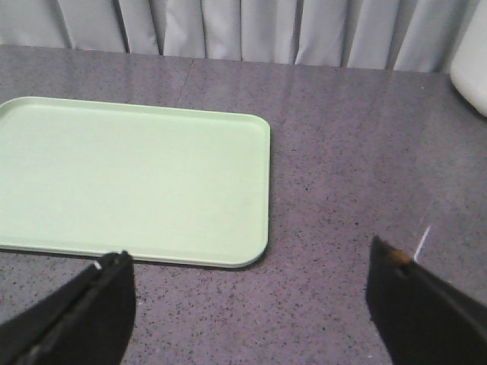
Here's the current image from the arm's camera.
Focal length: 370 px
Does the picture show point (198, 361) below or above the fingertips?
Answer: below
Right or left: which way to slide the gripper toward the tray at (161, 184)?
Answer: left
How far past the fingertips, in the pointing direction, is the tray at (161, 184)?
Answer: 297 millimetres
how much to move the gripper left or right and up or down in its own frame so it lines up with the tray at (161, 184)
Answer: 96 millimetres to the left; 90 millimetres down
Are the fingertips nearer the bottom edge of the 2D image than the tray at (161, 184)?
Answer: yes
